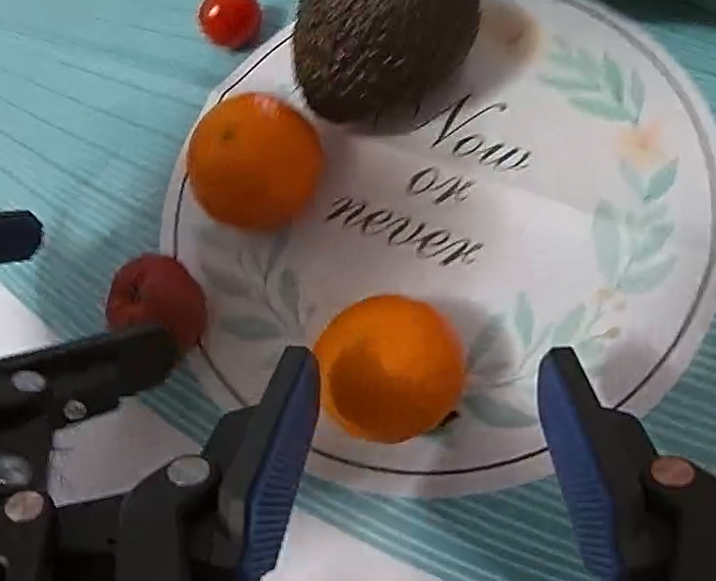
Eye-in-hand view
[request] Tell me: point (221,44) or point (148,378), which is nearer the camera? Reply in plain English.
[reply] Point (148,378) is the nearer one.
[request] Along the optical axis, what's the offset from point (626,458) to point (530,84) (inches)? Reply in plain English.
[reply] 4.2 inches farther.
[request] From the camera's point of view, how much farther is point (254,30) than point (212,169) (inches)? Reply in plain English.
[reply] It's 2.1 inches deeper.
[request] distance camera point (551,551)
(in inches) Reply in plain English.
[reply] It's 5.6 inches away.
